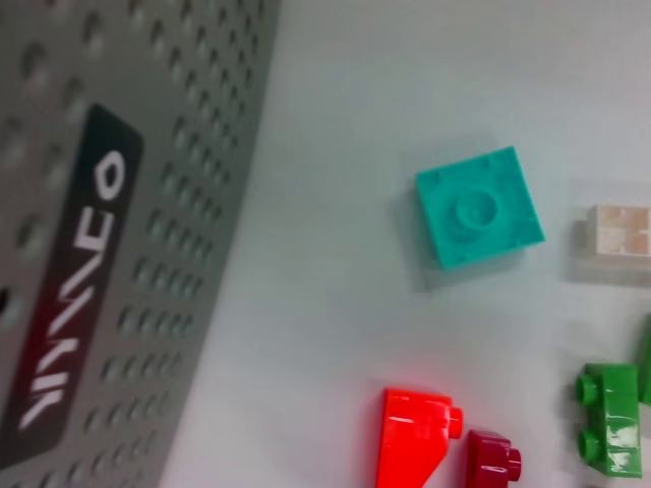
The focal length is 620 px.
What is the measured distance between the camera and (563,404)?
0.630 feet

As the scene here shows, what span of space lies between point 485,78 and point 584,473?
128 mm

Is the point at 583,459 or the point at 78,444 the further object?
the point at 583,459

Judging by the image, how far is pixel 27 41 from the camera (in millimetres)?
75

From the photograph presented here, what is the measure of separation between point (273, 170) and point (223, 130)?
49 millimetres

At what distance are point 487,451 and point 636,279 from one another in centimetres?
7.3

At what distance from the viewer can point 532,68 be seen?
0.681ft

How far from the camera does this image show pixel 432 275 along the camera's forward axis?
0.657ft

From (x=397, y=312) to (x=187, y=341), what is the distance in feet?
0.223

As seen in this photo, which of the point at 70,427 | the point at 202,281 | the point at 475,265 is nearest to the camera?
the point at 70,427

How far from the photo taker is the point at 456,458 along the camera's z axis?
191 millimetres

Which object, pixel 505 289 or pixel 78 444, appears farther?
pixel 505 289

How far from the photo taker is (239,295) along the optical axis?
0.666 ft

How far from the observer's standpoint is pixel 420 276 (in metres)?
0.200

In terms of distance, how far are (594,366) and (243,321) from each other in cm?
10.8

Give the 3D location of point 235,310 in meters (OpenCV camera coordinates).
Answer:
(-0.027, 0.021, 0.202)

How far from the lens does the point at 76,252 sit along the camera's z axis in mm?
100

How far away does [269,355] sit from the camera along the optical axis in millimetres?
200

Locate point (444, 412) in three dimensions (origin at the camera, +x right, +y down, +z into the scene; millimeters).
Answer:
(36, 48, 180)

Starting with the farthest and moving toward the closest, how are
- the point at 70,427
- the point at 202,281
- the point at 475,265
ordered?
the point at 475,265 > the point at 202,281 > the point at 70,427

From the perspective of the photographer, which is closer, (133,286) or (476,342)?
(133,286)

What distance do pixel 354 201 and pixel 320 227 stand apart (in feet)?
0.046

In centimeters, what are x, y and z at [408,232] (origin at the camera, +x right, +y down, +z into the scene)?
(2.9, -0.5, 20.3)
